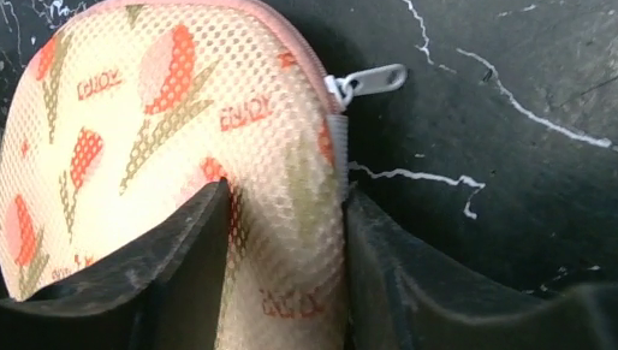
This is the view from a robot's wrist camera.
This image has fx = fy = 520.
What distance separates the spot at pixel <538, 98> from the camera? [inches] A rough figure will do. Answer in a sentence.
The estimated depth of the spot at pixel <538, 98> from the camera is 5 in.
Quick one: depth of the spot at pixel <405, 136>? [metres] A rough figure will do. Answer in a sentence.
From the lens, the spot at pixel <405, 136> is about 0.15 m away.
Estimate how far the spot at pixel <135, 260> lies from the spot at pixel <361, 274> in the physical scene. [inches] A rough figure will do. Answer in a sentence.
The straight-line distance between the spot at pixel <361, 274> and the spot at pixel <135, 260> is 2 in.
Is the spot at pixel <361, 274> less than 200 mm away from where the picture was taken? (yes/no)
yes
